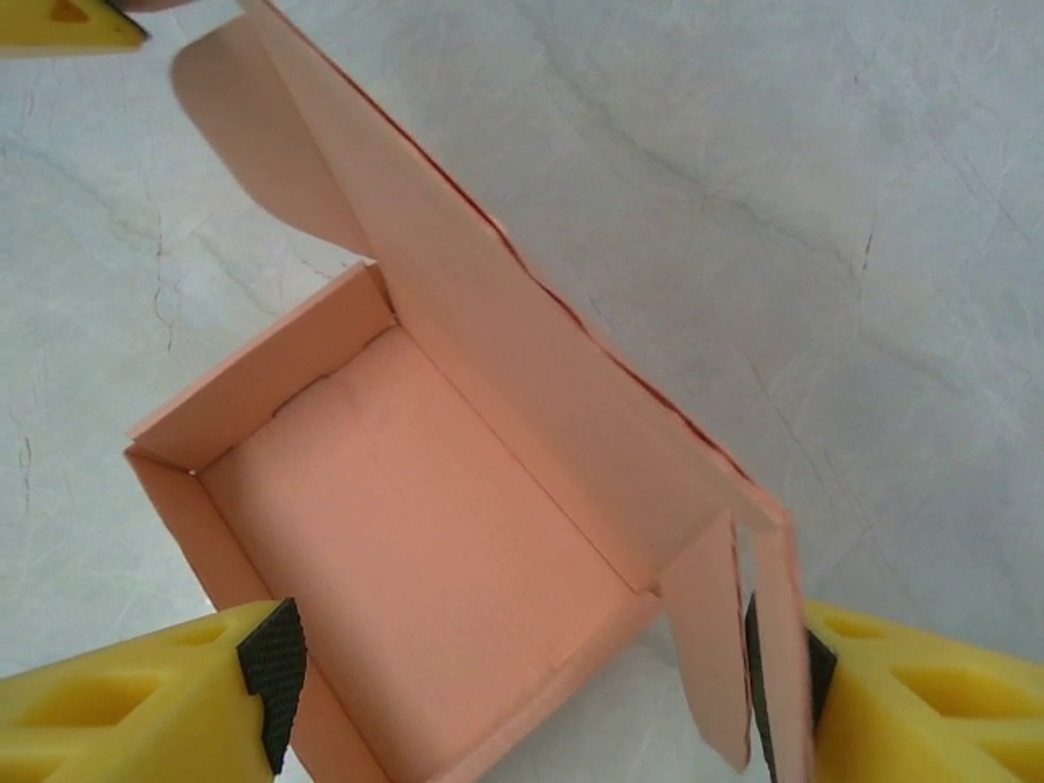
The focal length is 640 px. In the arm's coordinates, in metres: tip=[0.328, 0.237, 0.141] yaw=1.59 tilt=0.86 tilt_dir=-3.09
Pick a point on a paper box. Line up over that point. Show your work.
Paper box: at (429, 460)
Where the gripper would land: (536, 651)
Gap right in the image ≈ -0.040 m
Gap up in the image ≈ 0.067 m
Image right, in the arm's axes = (cos(yaw), sin(yaw)) = (cos(1.59), sin(1.59)) = (-0.019, 1.000)
Image up, in the arm's axes = (-sin(yaw), cos(yaw)) = (-1.000, -0.019)
Move = gap right × image right + gap up × image up = -0.040 × (-0.019, 1.000) + 0.067 × (-1.000, -0.019) = (-0.066, -0.041) m
Goal = tip + move = (0.328, 0.237) + (-0.066, -0.041) = (0.262, 0.196) m
Length of the move = √((-0.066)² + (-0.041)²) = 0.078 m
Lined up already (within 0.02 m)? 0.078 ≥ 0.02, so no
